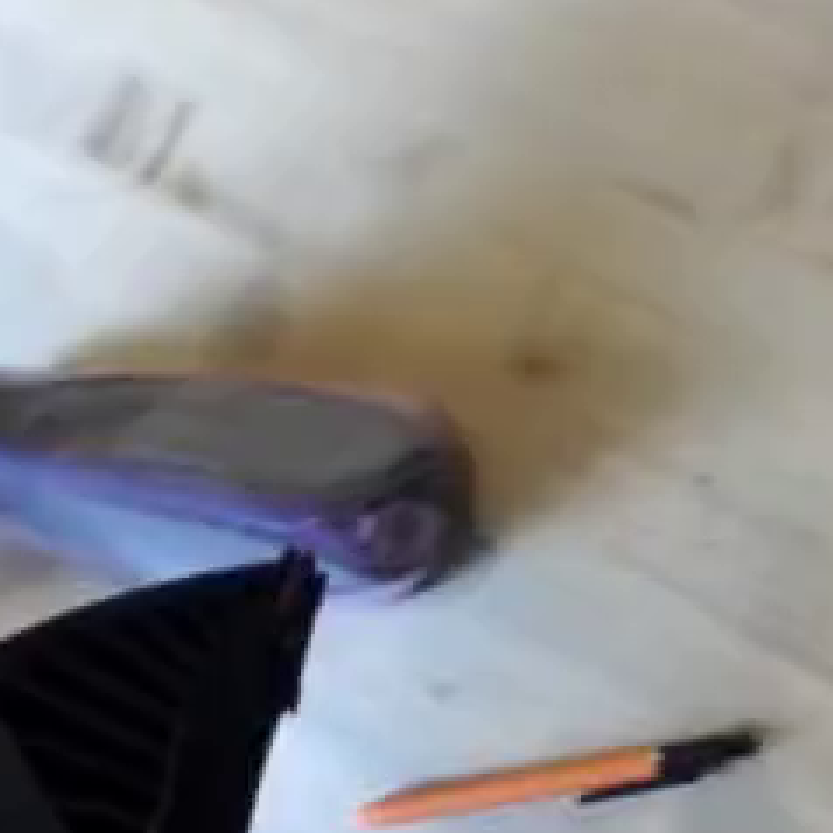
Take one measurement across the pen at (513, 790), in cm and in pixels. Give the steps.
Physical size ≈ 14.7 cm
Edge pixels: (358, 819), (761, 745)
Size in the image = √((761 - 358)² + (819 - 745)²) = 410 px
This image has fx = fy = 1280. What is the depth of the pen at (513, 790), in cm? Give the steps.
Depth = focal length · physical size / size in the image = 1280 · 14.7 / 410 = 45.9 cm
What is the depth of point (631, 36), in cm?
51.7
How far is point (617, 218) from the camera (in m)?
0.498
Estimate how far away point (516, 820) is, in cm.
45.2
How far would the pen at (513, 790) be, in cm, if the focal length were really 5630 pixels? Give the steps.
Depth = focal length · physical size / size in the image = 5630 · 14.7 / 410 = 201.9 cm
